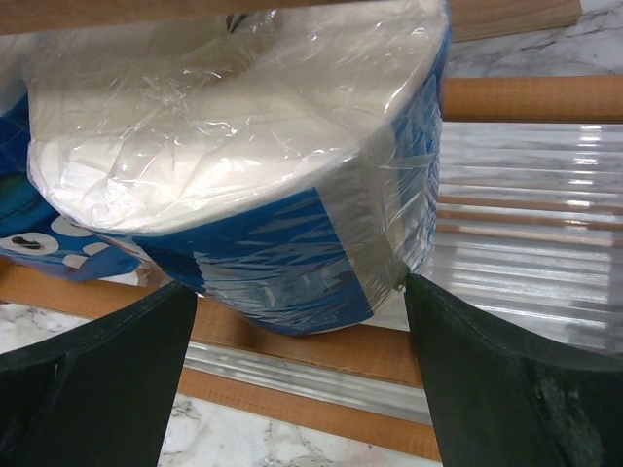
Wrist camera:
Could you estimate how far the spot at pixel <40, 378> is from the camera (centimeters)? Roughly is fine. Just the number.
7
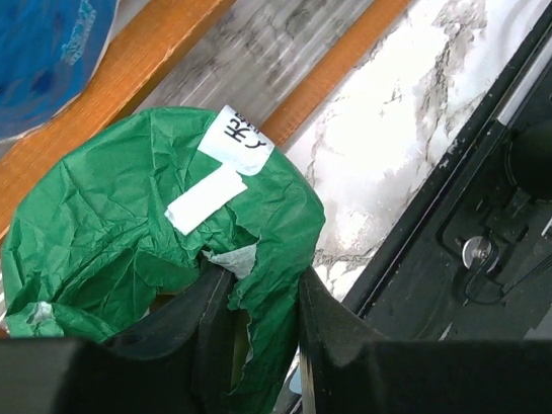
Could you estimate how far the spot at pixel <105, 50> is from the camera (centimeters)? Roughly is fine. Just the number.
14
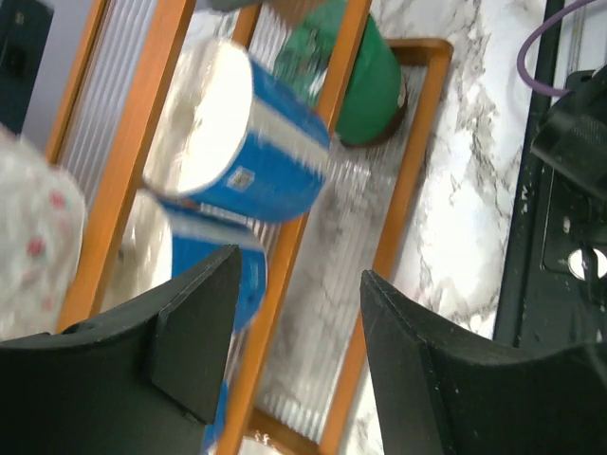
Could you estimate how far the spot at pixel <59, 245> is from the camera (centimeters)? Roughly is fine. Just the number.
20
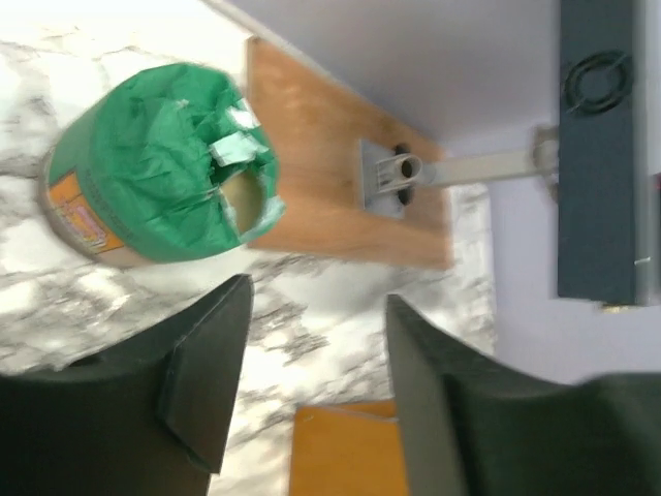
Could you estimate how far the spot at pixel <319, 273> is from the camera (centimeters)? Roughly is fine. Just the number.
47
